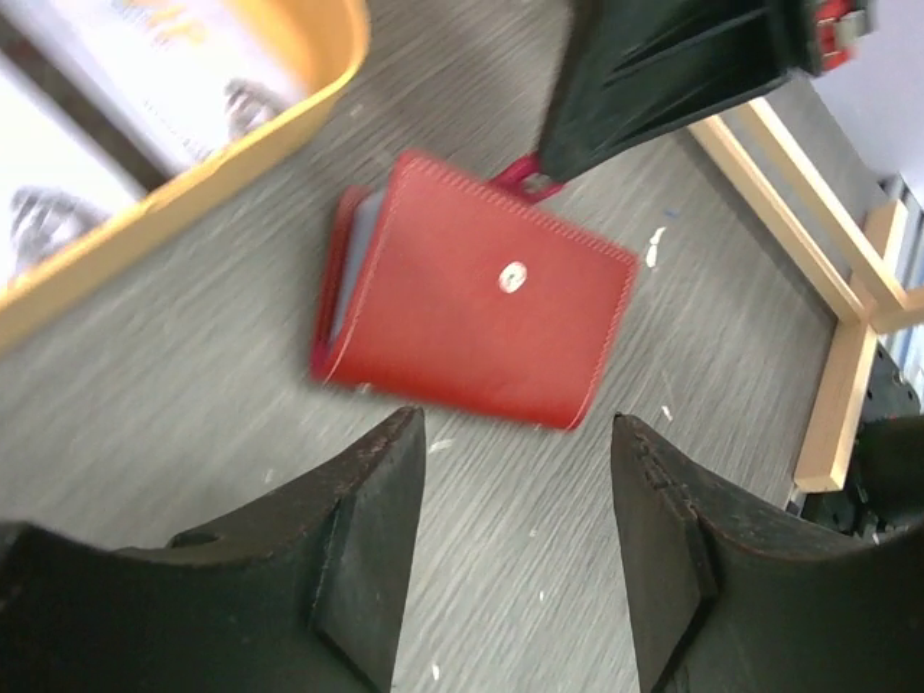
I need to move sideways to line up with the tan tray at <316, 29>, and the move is 7.3 cm left.
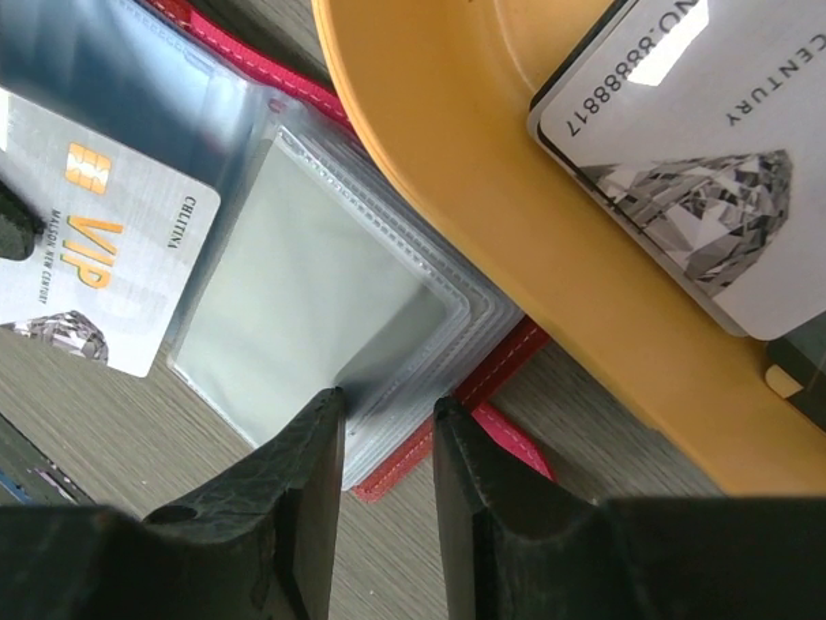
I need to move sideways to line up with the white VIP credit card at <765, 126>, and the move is 5.6 cm right.
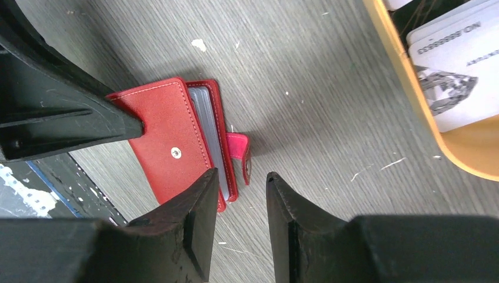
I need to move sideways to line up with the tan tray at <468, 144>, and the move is 12.4 cm right.
